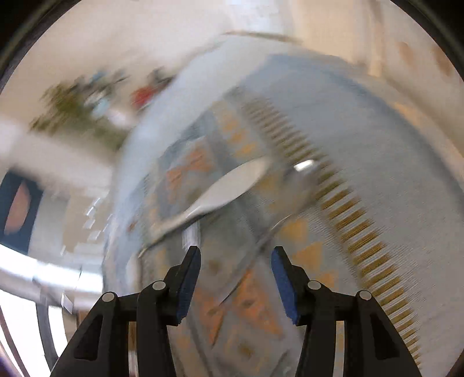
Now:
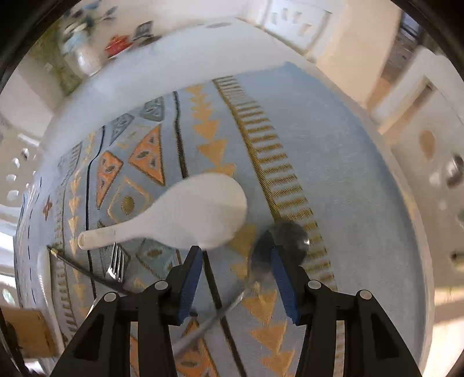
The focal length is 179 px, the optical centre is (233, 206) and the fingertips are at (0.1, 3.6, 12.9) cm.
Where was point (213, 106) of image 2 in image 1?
[232, 113]
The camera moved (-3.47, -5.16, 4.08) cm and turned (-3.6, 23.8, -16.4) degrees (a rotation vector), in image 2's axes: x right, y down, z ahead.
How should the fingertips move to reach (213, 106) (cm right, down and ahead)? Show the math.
Same point in image 1: (232, 113)
Lens distortion: too large to triangulate
Depth by eye ≈ 19.3 cm
Right of the camera ≈ -2.4 cm
Down from the camera ≈ -12.1 cm
From the fingertips = (right, down, depth) − fingertips = (-2.4, -12.1, 19.3) − (0.1, 3.6, 12.9) = (-2.5, -15.7, 6.4) cm
If I closed now, would that point be between the fingertips? no
